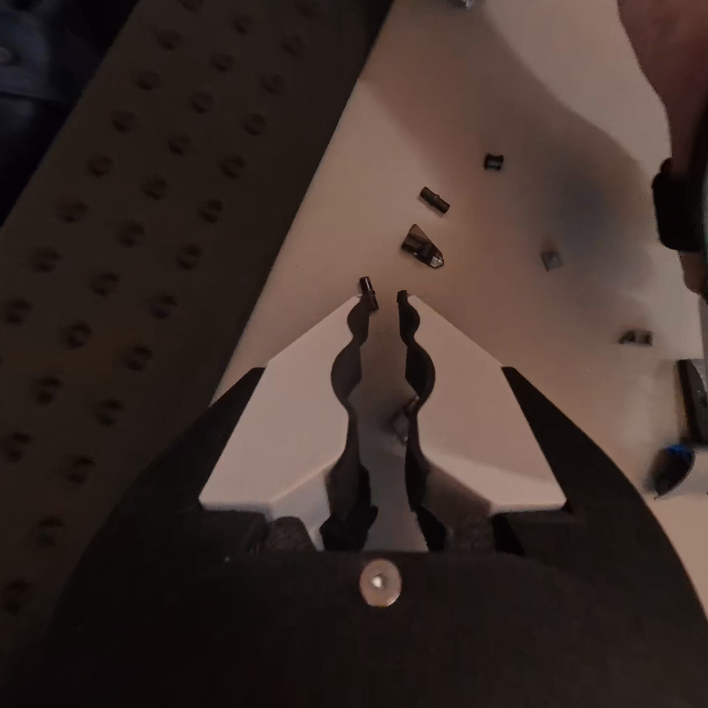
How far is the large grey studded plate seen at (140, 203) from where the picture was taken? It's 15.1 centimeters away.
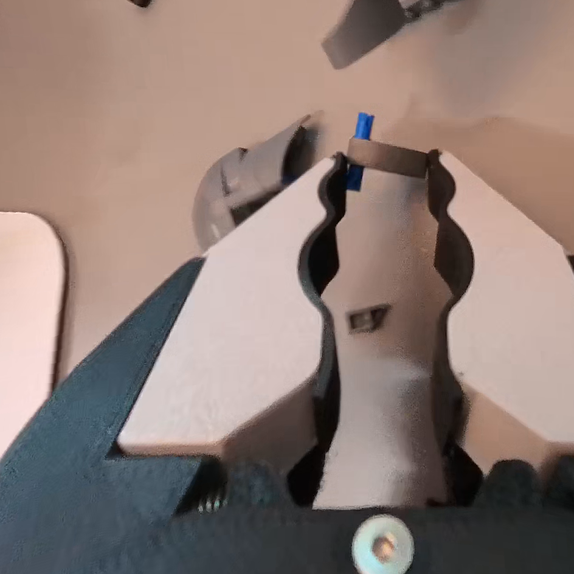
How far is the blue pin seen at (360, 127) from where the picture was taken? It's 13.8 centimeters away.
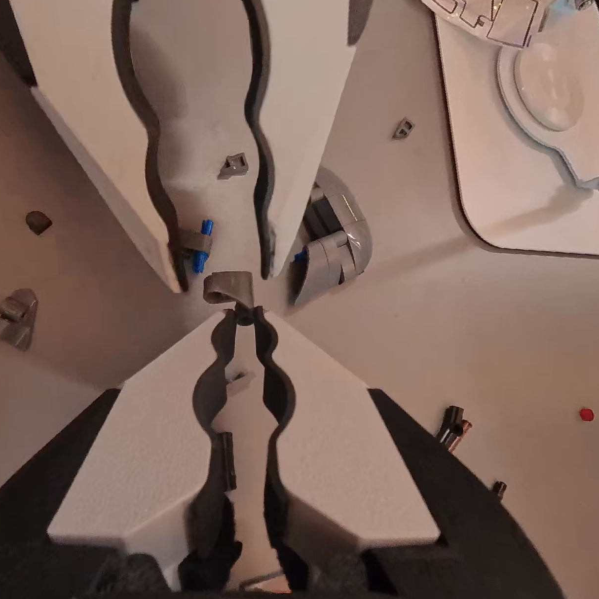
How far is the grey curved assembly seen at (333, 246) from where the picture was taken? It's 20.2 centimeters away.
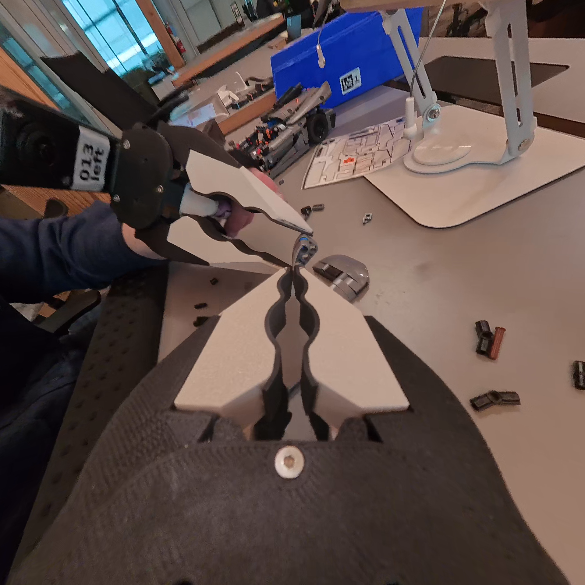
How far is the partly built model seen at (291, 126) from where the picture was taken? It's 42.2 centimeters away.
